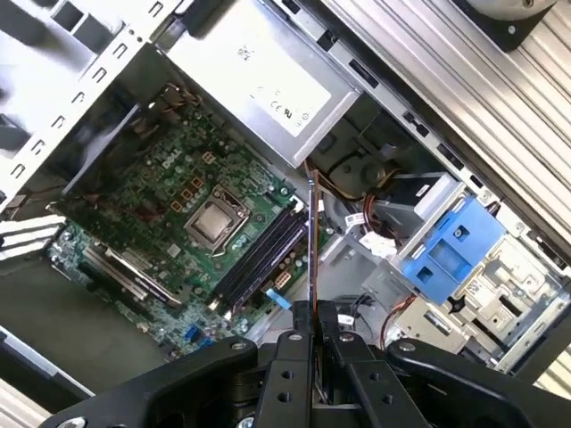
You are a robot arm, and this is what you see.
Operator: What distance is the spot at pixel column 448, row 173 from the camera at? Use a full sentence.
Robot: The spot at pixel column 448, row 173 is at a depth of 27.9 cm.
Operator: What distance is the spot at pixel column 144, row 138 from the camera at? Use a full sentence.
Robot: The spot at pixel column 144, row 138 is at a depth of 32.3 cm.
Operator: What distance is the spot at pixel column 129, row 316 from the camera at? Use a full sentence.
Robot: The spot at pixel column 129, row 316 is at a depth of 41.9 cm.
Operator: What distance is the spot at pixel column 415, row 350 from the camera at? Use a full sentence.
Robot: The spot at pixel column 415, row 350 is at a depth of 10.8 cm.
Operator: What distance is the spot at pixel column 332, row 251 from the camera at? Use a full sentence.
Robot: The spot at pixel column 332, row 251 is at a depth of 43.3 cm.
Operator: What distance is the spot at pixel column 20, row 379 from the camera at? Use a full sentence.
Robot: The spot at pixel column 20, row 379 is at a depth of 25.9 cm.
